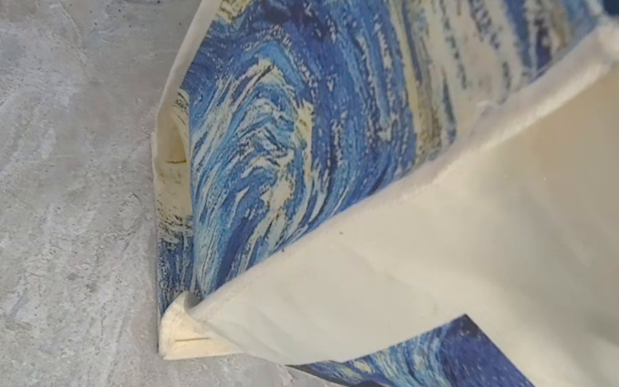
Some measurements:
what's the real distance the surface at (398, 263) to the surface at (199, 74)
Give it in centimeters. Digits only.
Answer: 17.4
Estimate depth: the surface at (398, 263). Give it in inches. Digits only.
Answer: 5.7
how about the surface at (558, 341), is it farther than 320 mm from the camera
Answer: No.
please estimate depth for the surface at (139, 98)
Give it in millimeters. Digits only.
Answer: 362
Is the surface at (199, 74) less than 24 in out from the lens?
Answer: Yes.
